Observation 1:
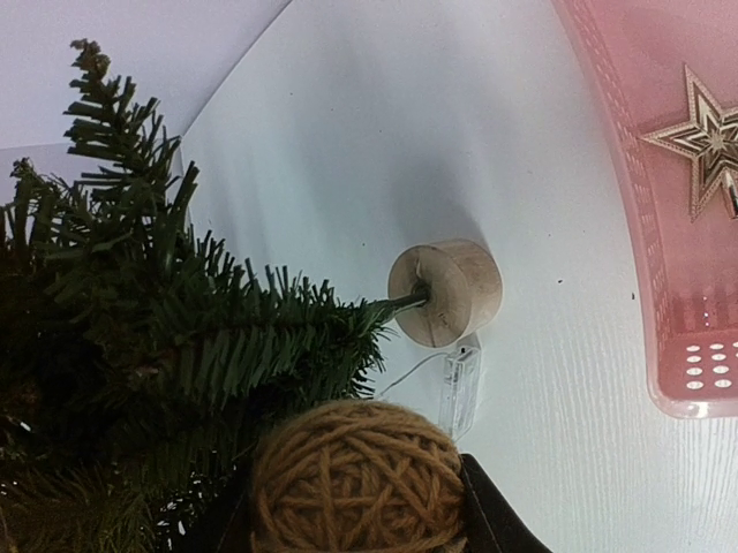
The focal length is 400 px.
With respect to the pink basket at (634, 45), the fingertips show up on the left side of the frame.
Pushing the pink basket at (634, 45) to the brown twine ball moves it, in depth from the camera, closer
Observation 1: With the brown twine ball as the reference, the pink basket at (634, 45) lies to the right in the picture.
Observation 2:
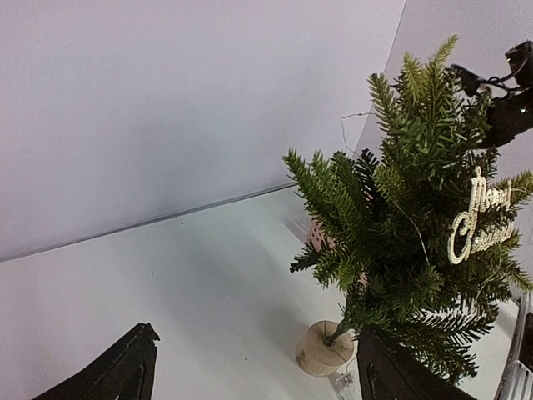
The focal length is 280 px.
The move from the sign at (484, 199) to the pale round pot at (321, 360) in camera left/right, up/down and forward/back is 0.07 meters to the left, 0.22 meters down and 0.18 meters forward.
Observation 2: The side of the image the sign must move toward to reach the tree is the left.
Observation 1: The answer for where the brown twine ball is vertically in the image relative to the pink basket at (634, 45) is down.
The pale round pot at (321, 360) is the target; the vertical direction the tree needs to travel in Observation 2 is down.
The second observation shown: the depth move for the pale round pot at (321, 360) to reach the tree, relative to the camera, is closer
